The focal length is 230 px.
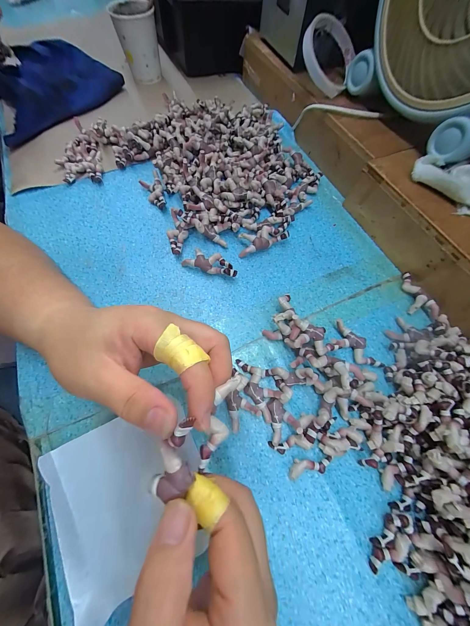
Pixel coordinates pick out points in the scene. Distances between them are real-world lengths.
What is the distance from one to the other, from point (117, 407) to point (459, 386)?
25.3 centimetres

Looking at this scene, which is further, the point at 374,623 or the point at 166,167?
the point at 166,167

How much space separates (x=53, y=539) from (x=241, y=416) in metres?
0.166

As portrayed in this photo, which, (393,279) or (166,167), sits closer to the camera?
(393,279)

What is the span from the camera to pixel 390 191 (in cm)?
25.1

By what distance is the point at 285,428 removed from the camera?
0.204m

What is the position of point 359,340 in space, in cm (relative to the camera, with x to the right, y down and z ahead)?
(12.4, 2.7, 22.6)

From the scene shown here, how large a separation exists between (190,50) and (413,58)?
562mm

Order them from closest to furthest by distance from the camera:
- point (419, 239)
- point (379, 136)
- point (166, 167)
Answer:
point (419, 239), point (379, 136), point (166, 167)

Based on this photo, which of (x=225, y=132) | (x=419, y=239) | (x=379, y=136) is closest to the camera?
(x=419, y=239)

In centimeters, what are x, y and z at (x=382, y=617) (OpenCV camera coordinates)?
(10.3, 21.2, 15.9)

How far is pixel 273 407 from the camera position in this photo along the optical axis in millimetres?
201

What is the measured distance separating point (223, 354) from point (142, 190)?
0.965 ft

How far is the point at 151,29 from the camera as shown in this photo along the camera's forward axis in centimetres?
36.7

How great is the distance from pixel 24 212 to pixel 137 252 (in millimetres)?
172

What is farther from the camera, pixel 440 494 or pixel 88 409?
pixel 88 409

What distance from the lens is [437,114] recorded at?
23.1 centimetres

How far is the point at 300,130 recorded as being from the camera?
0.343 metres

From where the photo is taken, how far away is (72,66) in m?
0.428

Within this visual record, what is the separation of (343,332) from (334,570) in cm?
18.6

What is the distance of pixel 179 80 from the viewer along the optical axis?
0.470 m

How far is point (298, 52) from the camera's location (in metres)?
0.309

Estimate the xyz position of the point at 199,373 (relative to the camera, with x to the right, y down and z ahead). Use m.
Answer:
(-0.019, 0.032, 0.120)
